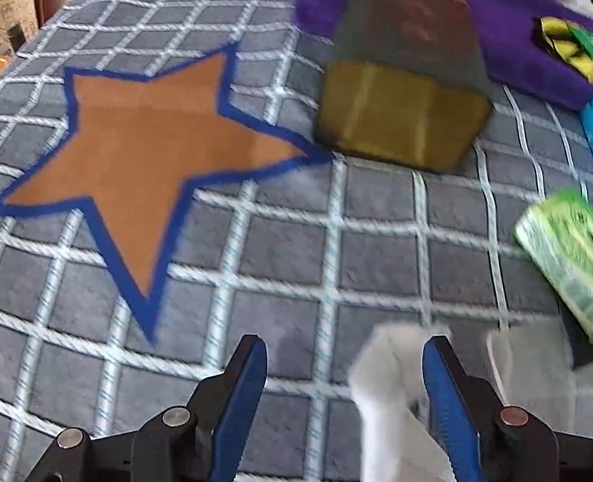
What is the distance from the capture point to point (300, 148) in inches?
7.61

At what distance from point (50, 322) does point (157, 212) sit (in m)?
0.073

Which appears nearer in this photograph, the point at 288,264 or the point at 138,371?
the point at 138,371

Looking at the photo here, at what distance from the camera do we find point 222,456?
7.2cm

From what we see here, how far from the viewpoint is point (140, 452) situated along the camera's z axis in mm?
65

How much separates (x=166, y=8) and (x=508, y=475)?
352 millimetres

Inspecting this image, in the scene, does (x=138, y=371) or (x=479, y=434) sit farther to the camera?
(x=138, y=371)

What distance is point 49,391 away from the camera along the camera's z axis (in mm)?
126

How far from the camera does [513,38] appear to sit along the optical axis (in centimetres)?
28.9

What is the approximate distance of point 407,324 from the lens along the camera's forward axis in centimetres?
15.1

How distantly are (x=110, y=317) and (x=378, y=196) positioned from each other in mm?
138

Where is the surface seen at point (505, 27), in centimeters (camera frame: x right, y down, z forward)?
(20.7, -22.4, 29.7)

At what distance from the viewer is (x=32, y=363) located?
130 millimetres

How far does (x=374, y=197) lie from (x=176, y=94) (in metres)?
0.132

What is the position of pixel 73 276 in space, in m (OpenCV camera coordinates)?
(-0.104, 0.015, 0.151)

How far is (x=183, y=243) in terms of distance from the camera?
16.2cm

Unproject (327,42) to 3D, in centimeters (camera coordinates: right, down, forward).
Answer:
(1.8, -14.4, 24.6)

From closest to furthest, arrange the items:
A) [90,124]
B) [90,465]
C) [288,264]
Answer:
1. [90,465]
2. [288,264]
3. [90,124]

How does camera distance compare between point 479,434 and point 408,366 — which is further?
point 408,366

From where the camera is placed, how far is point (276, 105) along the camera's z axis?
0.206 meters

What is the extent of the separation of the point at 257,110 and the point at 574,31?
0.351 metres

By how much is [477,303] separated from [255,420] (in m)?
0.112

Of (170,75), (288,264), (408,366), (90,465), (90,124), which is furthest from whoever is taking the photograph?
(170,75)
